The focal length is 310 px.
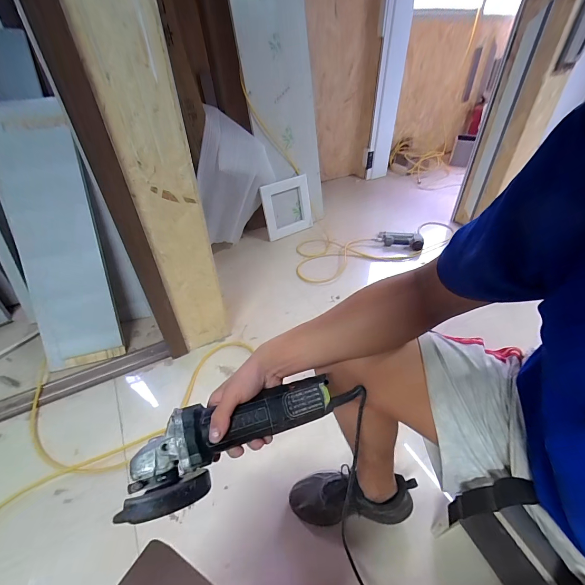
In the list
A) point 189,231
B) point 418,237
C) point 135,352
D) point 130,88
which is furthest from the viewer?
point 418,237

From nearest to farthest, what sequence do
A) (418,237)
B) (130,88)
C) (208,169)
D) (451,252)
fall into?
(451,252), (130,88), (208,169), (418,237)

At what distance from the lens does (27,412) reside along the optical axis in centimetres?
99.8

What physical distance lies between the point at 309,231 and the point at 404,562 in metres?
1.511

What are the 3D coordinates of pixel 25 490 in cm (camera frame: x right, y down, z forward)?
(-70.5, 52.3, 82.8)

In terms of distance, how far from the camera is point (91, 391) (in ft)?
3.490

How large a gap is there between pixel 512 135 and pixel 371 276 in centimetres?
96.0

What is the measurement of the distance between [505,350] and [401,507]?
18.07 inches

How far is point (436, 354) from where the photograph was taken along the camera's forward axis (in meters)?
0.468

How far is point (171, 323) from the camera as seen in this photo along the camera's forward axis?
1.084 metres

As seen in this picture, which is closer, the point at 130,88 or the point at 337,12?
the point at 130,88

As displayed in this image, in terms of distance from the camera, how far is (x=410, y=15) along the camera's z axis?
2124mm

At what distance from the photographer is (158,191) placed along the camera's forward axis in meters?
0.810

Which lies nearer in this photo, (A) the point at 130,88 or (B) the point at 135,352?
(A) the point at 130,88

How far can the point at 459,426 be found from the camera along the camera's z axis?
17.79 inches

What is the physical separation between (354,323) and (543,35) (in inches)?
68.29

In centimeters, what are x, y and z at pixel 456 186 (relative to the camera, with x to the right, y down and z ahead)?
(126.2, -81.5, 242.3)

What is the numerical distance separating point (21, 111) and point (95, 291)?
2.086ft

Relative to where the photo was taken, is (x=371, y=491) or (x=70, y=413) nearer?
(x=371, y=491)

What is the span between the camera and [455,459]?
1.577ft

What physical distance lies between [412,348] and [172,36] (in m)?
1.348

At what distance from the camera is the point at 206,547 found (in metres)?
0.723

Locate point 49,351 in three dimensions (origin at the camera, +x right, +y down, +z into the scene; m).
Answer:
(-0.855, 0.207, 1.105)
